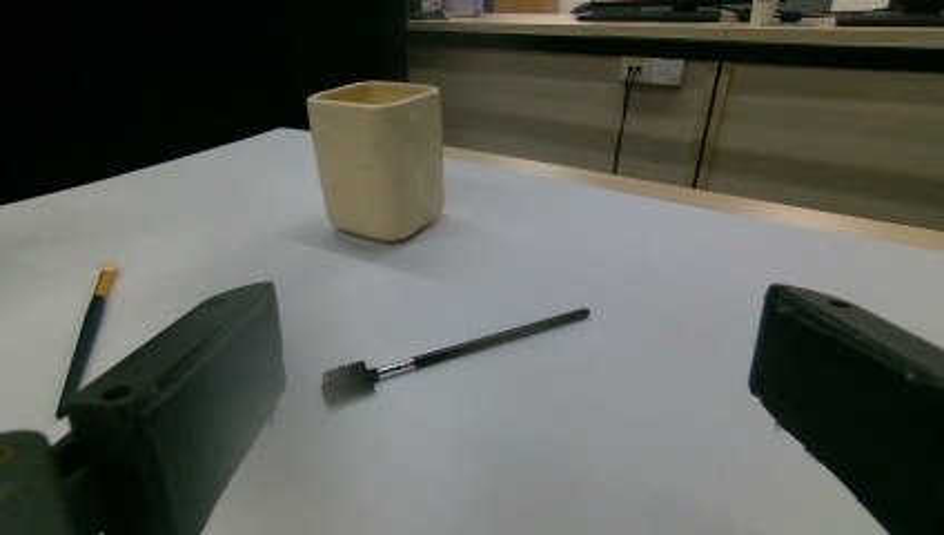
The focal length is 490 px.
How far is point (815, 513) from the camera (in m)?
0.186
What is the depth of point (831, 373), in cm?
6.8
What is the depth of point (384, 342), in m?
0.284
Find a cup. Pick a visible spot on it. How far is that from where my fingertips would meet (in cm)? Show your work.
Where the fingertips would meet: at (509, 294), depth ≈ 11.2 cm
Cup: at (375, 119), depth ≈ 33.4 cm
Forward = object depth - fingertip depth = 33.4 - 11.2 = 22.2 cm
Right of the fingertips ≈ -7.5 cm
Down from the fingertips ≈ -10.8 cm
Distance = sqrt(forward^2 + right^2 + down^2) = sqrt(22.2^2 + (-7.5)^2 + (-10.8)^2) = 25.8 cm
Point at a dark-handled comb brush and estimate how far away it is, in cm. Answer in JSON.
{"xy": [352, 377], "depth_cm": 25.2}
